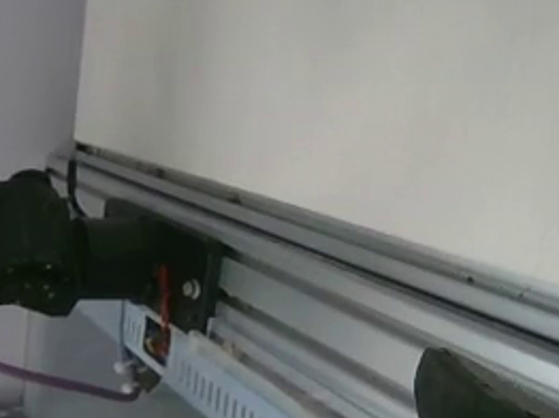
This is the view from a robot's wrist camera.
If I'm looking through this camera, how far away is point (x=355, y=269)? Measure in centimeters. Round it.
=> Approx. 45 cm.
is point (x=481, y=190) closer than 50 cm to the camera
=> Yep.
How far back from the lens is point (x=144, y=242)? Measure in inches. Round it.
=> Approx. 24 in.
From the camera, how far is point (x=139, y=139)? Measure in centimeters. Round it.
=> Approx. 69 cm.
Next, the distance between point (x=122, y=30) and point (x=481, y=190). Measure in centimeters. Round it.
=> Approx. 45 cm.
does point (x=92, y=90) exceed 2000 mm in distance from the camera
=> Nope.
